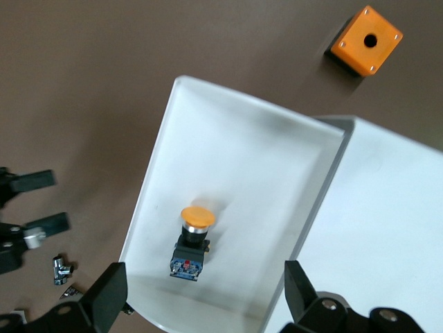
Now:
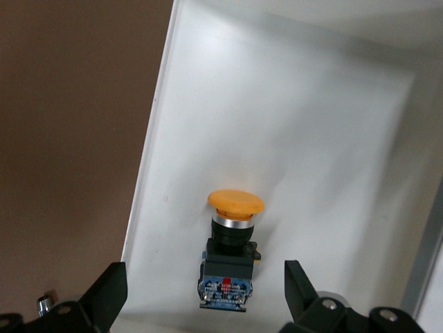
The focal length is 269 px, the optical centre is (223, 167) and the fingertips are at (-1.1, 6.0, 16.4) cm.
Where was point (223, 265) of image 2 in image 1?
[186, 252]
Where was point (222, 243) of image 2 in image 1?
[186, 240]
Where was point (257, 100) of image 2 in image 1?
[219, 154]
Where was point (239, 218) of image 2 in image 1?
[198, 227]
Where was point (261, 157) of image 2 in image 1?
[218, 189]
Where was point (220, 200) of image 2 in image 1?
[187, 215]
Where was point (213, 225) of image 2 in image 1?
[183, 228]
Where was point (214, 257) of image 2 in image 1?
[181, 247]
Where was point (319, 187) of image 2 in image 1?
[253, 212]
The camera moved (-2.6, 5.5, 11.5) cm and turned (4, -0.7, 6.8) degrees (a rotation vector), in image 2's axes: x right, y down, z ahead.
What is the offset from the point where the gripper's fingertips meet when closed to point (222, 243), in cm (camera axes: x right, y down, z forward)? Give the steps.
Match in image 1: (186, 240)
Lens distortion: small
With the camera's turn undone = (186, 240) rotated by (-4, 0.7, -6.8) degrees = (199, 264)
Parallax in x = 199 − 222 = -23 px
Pixels from centre = 199 − 223 = -24 px
Depth = (focal length × move right − pixels from centre × move ahead) ÷ parallax = (269 × (-2.6) − (-24) × 11.5) ÷ (-23) = (-699.4 − (-276)) ÷ (-23) = -423.4 ÷ (-23) = 18.4 cm
Right of the camera = (x − centre x) × depth ÷ focal length = (222 − 223) × 18.4 ÷ 269 = -0.1 cm
Down from the camera = (y − centre y) × depth ÷ focal length = (243 − 167) × 18.4 ÷ 269 = 5.2 cm
From the fingertips = (right, down, depth) − fingertips = (-0.1, 5.2, 18.4) − (-1.1, 6.0, 16.4) = (1.0, -0.8, 2.0) cm
Between the fingers? no
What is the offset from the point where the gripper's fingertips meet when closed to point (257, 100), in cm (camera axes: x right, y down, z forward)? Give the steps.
Match in image 1: (219, 154)
Lens distortion: small
With the camera's turn undone = (219, 154) rotated by (-4, 0.7, -6.8) degrees = (222, 173)
Parallax in y = 173 − 100 = 73 px
Pixels from centre = 173 − 167 = 6 px
Depth = (focal length × move down − pixels from centre × move ahead) ÷ parallax = (269 × 5.5 − 6 × 11.5) ÷ 73 = (1479.5 − 69) ÷ 73 = 1410.5 ÷ 73 = 19.3 cm
Right of the camera = (x − centre x) × depth ÷ focal length = (257 − 223) × 19.3 ÷ 269 = 2.4 cm
Down from the camera = (y − centre y) × depth ÷ focal length = (100 − 167) × 19.3 ÷ 269 = -4.8 cm
From the fingertips = (right, down, depth) − fingertips = (2.4, -4.8, 19.3) − (-1.1, 6.0, 16.4) = (3.5, -10.8, 2.9) cm
Between the fingers? no
